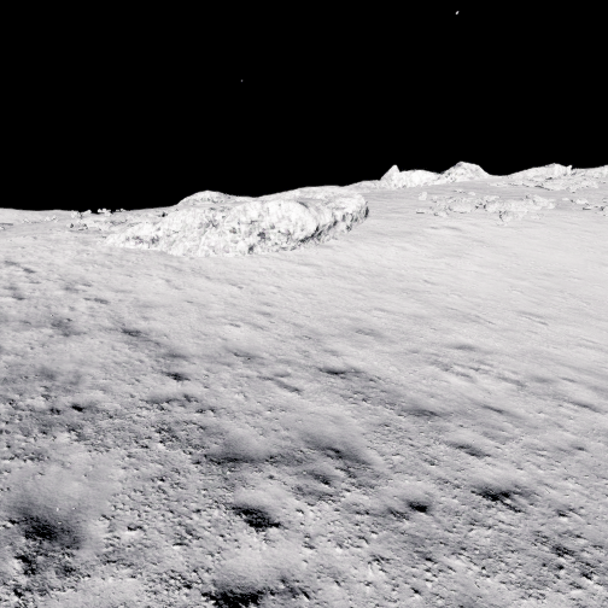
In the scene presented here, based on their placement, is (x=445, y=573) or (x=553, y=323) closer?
(x=445, y=573)

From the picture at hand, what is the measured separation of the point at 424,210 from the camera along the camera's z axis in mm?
26265

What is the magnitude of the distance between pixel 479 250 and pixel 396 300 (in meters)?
8.47

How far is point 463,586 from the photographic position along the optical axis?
4.27m

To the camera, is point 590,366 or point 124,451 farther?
point 590,366

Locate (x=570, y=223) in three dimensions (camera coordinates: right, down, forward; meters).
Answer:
(15.79, -4.73, 24.71)

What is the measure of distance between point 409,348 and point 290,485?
261 inches

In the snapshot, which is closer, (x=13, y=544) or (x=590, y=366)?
(x=13, y=544)

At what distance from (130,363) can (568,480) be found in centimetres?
864

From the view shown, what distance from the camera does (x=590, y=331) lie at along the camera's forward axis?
13.5 m

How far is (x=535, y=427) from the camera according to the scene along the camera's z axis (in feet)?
26.2

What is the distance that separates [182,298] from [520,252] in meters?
16.9

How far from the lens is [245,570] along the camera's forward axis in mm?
4021

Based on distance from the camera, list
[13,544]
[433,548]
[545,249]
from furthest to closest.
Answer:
[545,249] → [433,548] → [13,544]

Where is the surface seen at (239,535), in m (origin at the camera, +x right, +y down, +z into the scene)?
(-0.78, 2.77, 4.43)

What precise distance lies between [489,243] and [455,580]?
20155 millimetres

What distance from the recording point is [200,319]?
1178cm

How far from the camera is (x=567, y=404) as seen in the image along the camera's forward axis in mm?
9038

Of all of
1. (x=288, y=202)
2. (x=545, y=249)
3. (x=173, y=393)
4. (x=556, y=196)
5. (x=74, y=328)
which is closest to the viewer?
(x=173, y=393)

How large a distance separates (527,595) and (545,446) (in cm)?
368

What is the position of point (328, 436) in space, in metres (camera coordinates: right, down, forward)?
(0.41, 2.32, 6.70)

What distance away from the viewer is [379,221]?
81.4 feet

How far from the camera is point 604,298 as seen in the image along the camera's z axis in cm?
1617
